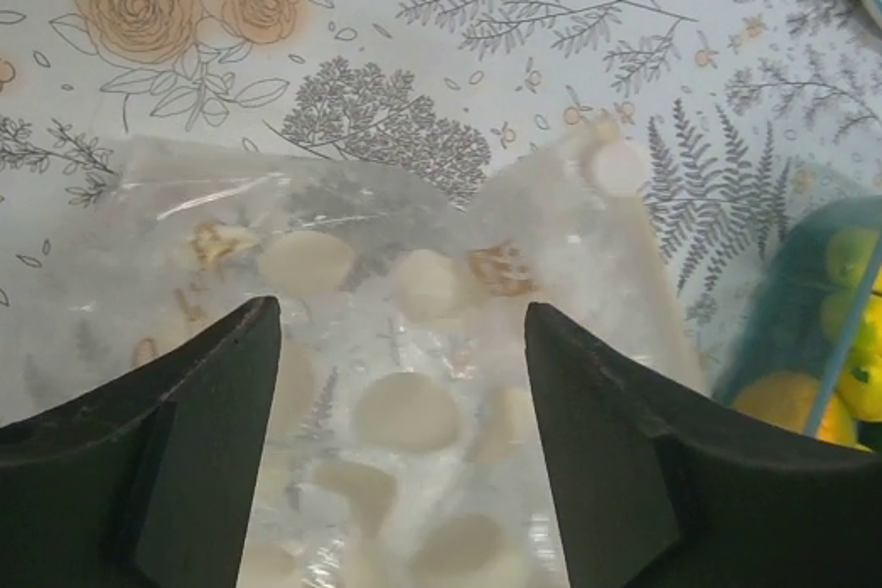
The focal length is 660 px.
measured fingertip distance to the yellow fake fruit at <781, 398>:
27.2cm.
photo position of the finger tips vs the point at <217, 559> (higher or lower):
Higher.
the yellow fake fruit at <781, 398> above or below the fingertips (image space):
Below.
